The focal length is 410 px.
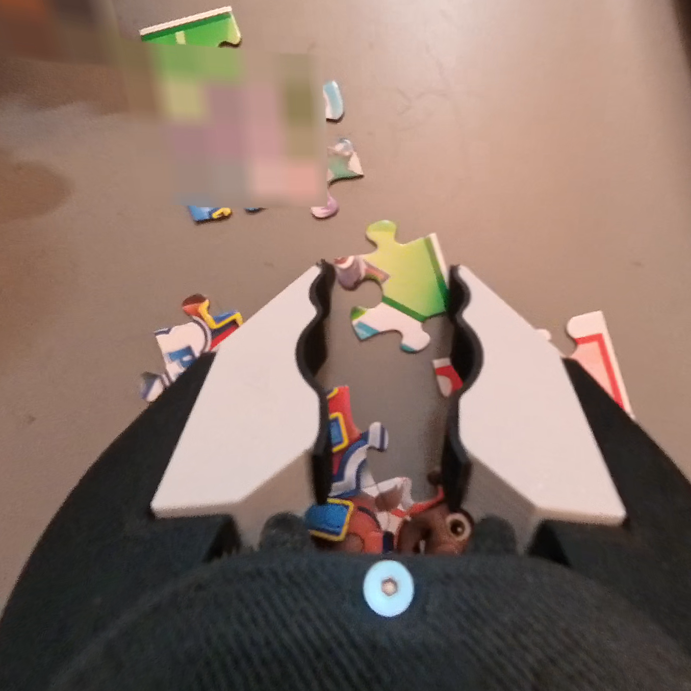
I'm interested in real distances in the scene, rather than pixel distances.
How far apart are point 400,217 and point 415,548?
124 mm

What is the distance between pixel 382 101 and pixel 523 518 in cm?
14.8

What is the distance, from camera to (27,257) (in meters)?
0.17

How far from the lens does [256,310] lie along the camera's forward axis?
16.1 cm

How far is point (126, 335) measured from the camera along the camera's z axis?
6.56 inches

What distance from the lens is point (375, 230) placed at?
0.500 ft

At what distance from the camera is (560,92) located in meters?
0.14

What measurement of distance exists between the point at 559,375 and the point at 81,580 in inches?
3.38

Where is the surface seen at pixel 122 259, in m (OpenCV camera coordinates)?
(-0.083, -0.034, 0.165)

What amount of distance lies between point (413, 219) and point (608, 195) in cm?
7.5

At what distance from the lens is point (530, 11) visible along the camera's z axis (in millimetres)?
139

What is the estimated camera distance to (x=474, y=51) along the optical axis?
0.14 meters

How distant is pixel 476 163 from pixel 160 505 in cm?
14.5

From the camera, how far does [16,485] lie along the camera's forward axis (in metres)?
0.17

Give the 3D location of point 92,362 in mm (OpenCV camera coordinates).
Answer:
(-94, 4, 169)

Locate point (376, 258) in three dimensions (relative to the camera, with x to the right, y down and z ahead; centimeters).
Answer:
(1.3, -3.4, 15.4)

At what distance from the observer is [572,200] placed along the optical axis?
0.14 meters

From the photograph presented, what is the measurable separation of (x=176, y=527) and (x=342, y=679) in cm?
3.2
